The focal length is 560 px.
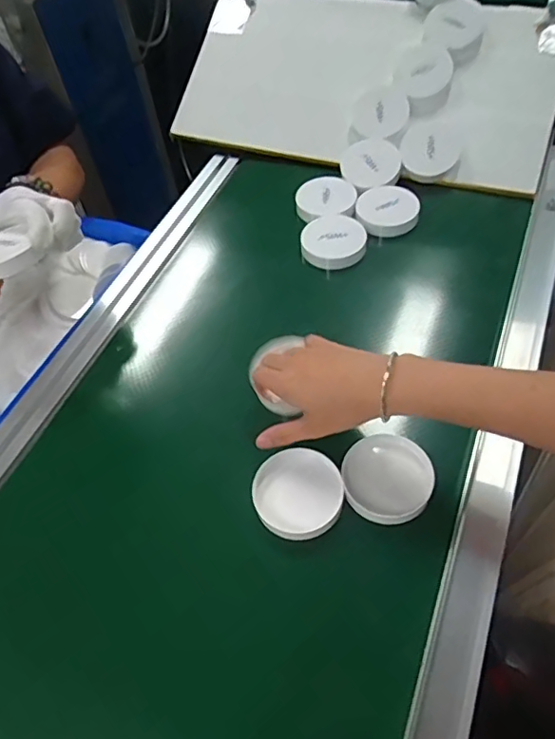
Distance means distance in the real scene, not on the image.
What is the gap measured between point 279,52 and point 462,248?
527 mm

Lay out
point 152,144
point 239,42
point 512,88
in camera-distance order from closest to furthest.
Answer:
1. point 512,88
2. point 239,42
3. point 152,144

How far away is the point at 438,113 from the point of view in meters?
0.745

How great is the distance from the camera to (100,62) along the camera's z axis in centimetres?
113.0

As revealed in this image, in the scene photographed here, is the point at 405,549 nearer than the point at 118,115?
Yes

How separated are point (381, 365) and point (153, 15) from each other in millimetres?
1126

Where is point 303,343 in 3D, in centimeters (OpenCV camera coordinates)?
(2.5, -2.5, 53.8)

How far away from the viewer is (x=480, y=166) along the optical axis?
74.2 cm

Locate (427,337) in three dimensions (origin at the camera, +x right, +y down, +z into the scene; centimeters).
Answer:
(20.8, -4.4, 77.4)

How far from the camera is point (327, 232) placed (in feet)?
2.237

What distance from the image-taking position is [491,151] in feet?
2.407

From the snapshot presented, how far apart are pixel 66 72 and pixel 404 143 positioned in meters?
0.709

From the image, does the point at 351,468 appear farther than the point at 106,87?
No

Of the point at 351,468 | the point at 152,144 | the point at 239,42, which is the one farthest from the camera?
the point at 152,144

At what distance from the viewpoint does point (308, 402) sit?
0.467 m

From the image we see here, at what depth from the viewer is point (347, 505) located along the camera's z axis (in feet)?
1.582

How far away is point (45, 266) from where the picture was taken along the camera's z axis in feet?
2.553

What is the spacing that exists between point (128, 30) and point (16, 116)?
56.7 centimetres

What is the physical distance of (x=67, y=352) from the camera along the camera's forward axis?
646 mm

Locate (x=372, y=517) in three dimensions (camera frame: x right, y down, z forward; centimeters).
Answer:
(8.1, 12.7, 47.7)

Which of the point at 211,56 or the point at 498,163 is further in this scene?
the point at 211,56

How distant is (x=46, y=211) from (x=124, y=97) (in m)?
0.780

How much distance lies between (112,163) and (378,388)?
1.022m
